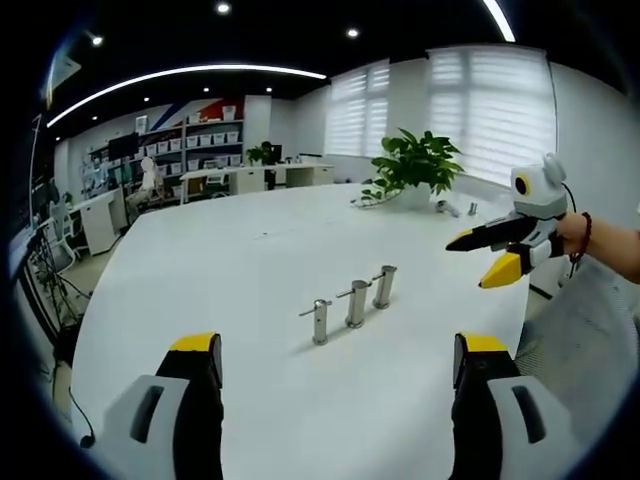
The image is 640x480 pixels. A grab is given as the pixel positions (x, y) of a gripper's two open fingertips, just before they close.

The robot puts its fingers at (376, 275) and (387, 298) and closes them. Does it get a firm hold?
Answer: Yes

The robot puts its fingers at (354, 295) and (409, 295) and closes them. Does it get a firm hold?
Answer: No

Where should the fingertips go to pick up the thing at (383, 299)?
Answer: [[365, 282], [400, 292]]

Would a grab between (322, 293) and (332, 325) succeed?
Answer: No

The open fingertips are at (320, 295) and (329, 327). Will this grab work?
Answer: No

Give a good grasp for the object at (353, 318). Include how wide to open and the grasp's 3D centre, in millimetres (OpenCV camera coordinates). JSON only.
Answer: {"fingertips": [[341, 299], [366, 313]], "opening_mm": 39, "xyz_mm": [25, 79, 260]}

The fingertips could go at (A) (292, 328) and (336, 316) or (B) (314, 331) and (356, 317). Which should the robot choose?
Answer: A

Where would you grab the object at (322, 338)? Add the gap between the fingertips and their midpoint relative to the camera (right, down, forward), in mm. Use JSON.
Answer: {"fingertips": [[304, 310], [329, 339]], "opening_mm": 56, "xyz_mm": [-20, 92, 228]}

